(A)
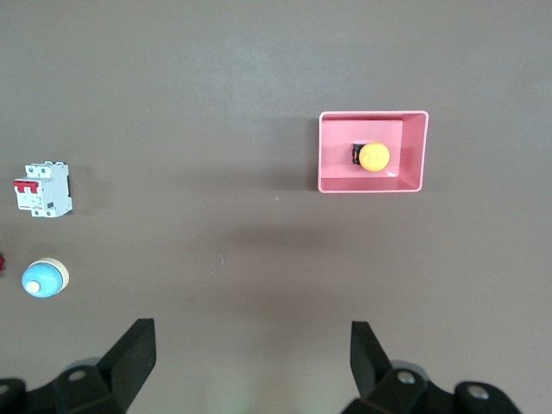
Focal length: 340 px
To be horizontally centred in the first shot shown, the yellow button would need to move left.
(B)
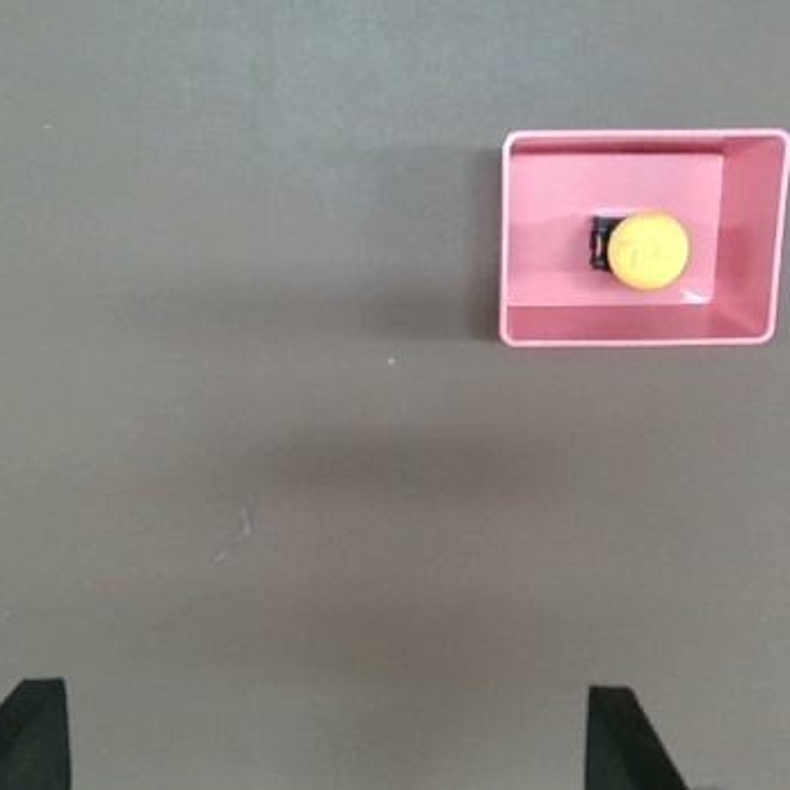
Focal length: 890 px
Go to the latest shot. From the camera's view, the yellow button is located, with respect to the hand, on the right.
